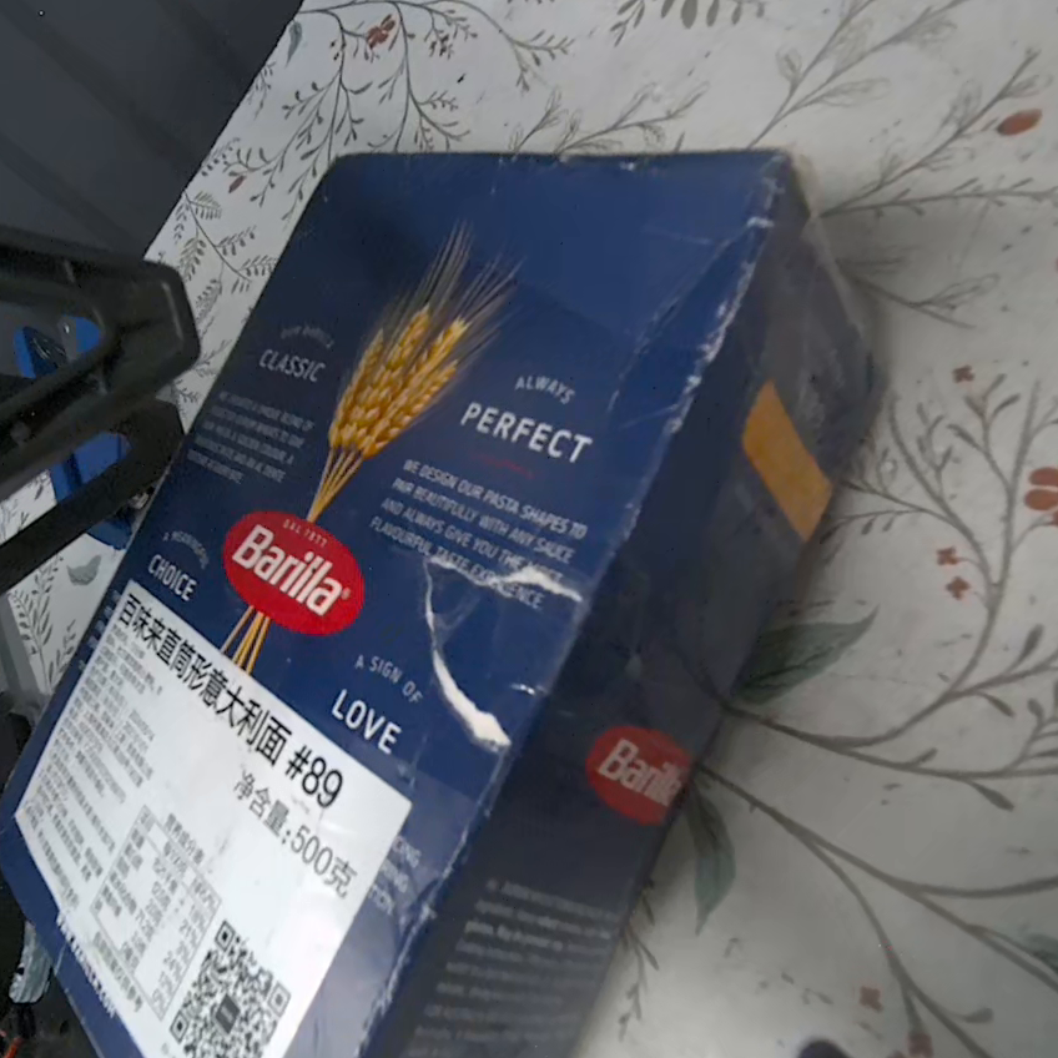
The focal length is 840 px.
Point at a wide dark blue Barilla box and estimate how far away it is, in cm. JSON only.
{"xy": [418, 659], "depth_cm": 14.9}
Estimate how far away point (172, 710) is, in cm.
18.7
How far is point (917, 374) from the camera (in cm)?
18.5
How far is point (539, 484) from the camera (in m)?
0.149
